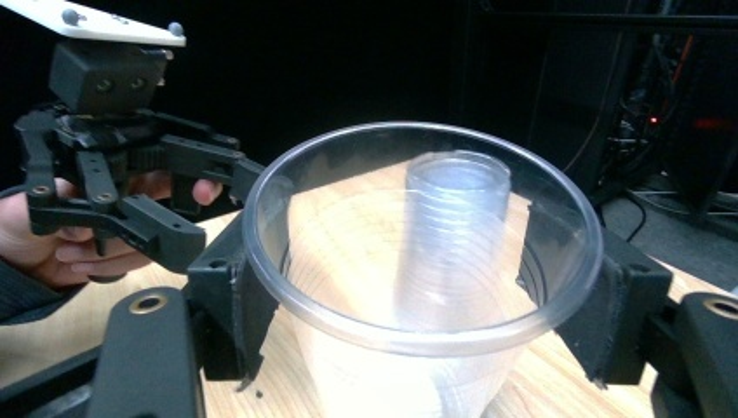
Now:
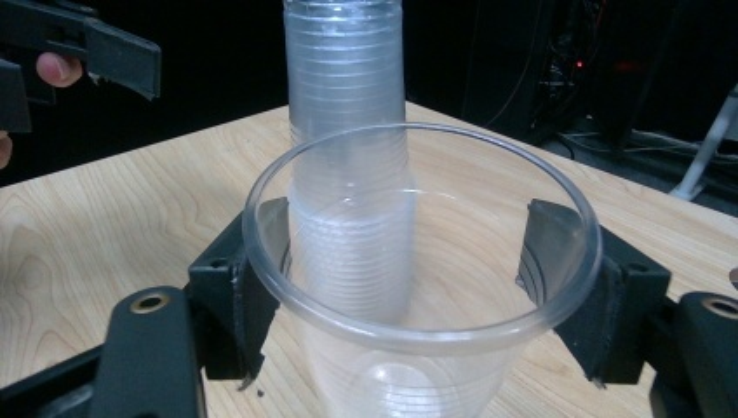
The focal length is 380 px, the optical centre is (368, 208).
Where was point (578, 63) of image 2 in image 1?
[653, 119]
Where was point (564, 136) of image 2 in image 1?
[635, 194]
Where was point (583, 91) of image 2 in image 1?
[658, 147]
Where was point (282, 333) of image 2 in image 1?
out of view
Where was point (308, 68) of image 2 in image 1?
[425, 228]
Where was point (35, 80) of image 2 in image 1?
[188, 200]
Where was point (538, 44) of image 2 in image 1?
[609, 103]
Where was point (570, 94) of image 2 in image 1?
[642, 150]
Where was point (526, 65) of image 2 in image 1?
[595, 123]
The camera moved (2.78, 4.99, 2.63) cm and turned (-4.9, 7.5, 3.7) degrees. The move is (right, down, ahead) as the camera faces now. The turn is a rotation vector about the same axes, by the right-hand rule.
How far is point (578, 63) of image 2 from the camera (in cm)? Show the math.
In image 1: (653, 119)
Lens distortion: small
Corrected for the turn = (653, 119) rotated by (4.9, -7.5, -3.7) degrees = (581, 77)
Parallax in y = 77 − 63 = 14 px
Pixels from centre = 77 − 208 = -131 px
Depth = (focal length × move down − pixels from centre × move ahead) / parallax = (380 × 4.99 − (-131) × 2.63) / 14 = (1896.2 − (-344.53)) / 14 = 2240.73 / 14 = 160.1 cm
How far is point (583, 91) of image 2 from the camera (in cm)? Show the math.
In image 1: (658, 147)
Lens distortion: small
Corrected for the turn = (658, 147) rotated by (4.9, -7.5, -3.7) degrees = (585, 104)
Parallax in y = 104 − 91 = 13 px
Pixels from centre = 104 − 208 = -104 px
Depth = (focal length × move down − pixels from centre × move ahead) / parallax = (380 × 4.99 − (-104) × 2.63) / 13 = (1896.2 − (-273.52)) / 13 = 2169.72 / 13 = 166.9 cm
